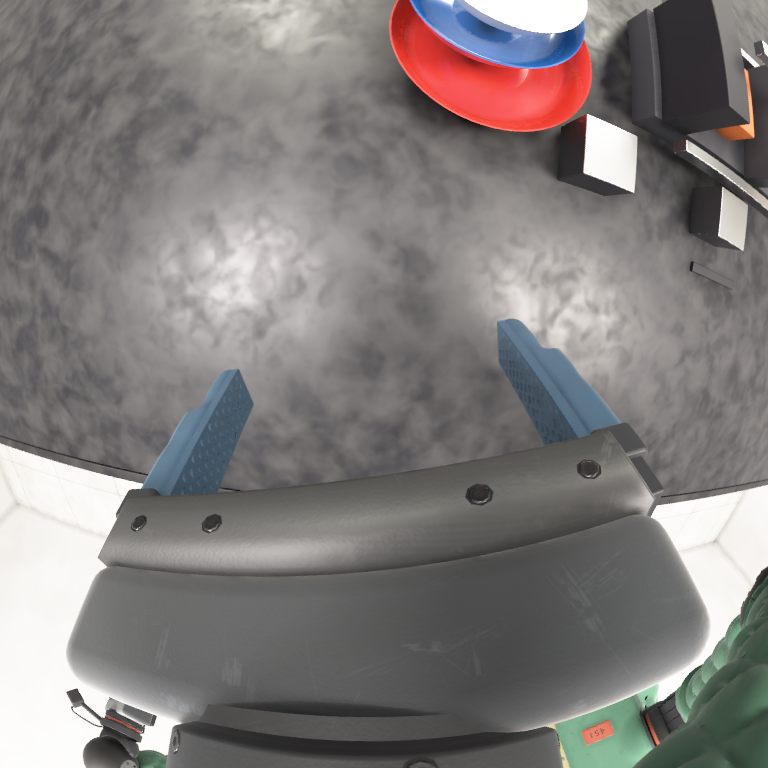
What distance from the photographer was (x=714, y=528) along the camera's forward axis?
1.881m

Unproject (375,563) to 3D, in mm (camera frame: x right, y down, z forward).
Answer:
(-1, 27, 51)

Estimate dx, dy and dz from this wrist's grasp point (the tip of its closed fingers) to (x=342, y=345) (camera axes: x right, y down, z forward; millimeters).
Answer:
(-39, -34, 250)

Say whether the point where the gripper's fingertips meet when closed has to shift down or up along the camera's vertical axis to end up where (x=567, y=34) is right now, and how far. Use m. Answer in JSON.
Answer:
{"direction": "up", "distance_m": 0.338}

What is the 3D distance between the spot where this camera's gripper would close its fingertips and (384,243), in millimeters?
252

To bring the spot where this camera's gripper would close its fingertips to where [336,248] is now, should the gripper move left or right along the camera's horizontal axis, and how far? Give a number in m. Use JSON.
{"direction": "left", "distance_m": 0.043}

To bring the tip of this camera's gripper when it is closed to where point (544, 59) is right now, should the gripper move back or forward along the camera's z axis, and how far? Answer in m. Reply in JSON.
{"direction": "forward", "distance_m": 0.076}

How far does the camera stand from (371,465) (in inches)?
18.26

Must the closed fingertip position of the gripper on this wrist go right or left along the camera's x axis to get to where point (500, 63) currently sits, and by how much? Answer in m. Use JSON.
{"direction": "right", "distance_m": 0.106}

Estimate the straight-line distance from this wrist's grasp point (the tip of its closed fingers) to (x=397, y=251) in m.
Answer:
0.251

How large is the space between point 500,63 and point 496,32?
7.5cm

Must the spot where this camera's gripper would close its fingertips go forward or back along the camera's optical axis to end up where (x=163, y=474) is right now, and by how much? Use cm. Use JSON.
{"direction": "back", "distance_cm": 5.6}

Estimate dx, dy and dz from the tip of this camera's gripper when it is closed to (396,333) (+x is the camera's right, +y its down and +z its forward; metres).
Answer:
(0.021, -0.047, 0.247)

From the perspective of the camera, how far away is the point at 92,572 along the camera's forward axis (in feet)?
4.491

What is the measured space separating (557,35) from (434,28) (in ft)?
0.468

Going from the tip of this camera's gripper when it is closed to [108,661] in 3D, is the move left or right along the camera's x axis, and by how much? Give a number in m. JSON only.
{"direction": "left", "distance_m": 0.039}

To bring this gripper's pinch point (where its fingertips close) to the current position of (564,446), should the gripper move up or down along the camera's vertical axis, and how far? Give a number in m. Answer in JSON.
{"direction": "down", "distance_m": 0.020}

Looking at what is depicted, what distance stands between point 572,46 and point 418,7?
149 millimetres

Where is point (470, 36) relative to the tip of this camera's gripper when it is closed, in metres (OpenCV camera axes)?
(0.090, -0.326, 0.078)

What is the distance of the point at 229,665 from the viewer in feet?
0.122
